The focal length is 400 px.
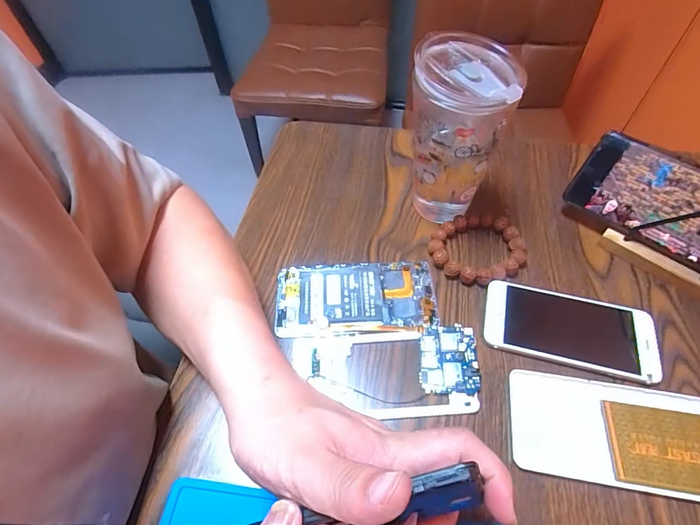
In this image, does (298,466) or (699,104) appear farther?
(699,104)

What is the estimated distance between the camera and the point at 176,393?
318mm

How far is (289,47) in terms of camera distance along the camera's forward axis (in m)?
1.301

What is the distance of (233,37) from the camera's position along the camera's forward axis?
155.2cm

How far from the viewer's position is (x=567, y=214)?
415 mm

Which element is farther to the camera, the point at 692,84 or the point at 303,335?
the point at 692,84

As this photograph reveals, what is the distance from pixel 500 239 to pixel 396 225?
0.345 feet

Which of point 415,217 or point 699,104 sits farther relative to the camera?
point 699,104

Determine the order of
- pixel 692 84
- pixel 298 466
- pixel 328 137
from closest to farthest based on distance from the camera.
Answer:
pixel 298 466 → pixel 328 137 → pixel 692 84

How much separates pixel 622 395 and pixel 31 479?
0.378 m

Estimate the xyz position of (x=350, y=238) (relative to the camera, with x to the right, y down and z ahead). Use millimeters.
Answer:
(1, -25, 405)

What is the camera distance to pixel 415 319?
343 millimetres

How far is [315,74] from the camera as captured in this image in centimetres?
121.5

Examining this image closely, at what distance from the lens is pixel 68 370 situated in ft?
0.681

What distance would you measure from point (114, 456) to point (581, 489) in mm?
304

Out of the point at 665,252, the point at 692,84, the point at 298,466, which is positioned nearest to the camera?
the point at 298,466

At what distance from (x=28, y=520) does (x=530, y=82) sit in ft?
3.734

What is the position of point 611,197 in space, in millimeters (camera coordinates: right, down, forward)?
(250, -63, 380)

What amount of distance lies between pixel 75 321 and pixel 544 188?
44.9 centimetres

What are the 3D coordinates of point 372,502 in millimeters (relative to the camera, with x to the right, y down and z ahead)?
(8, 90, 148)

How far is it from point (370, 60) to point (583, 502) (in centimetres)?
122.8

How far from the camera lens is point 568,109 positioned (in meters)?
1.364

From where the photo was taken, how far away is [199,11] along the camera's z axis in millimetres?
1590
